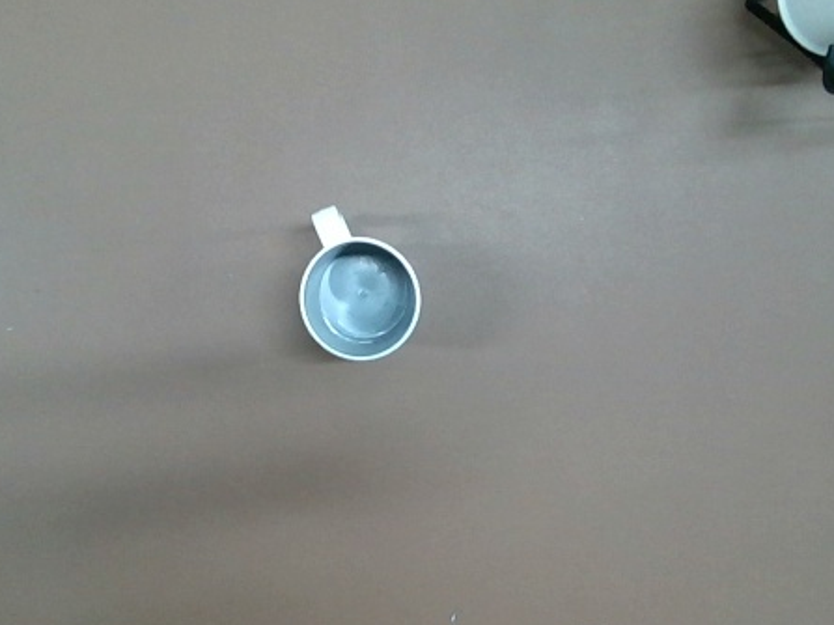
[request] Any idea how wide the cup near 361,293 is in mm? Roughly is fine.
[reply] 88 mm
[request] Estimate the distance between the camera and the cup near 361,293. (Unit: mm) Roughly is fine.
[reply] 567 mm
